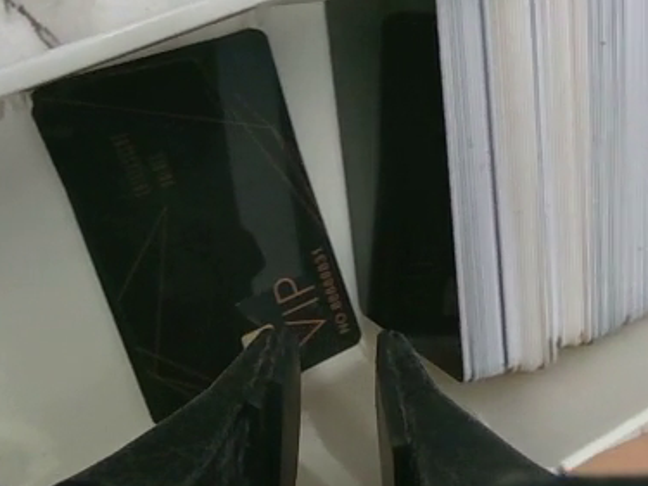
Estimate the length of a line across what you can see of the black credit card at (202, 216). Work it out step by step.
Real size ~ 5.4 cm
Opposite edges: (92, 256), (307, 180)
Apparent size = sqrt((307 - 92)**2 + (256 - 180)**2) = 228 px
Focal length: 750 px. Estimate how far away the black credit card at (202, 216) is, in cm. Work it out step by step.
Depth = focal length * real size / apparent size = 750 * 5.4 / 228 = 17.8 cm
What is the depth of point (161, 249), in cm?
17.7
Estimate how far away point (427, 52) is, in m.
0.146
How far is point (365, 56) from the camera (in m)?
0.175
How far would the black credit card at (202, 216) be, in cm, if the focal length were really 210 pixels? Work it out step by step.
Depth = focal length * real size / apparent size = 210 * 5.4 / 228 = 5.0 cm
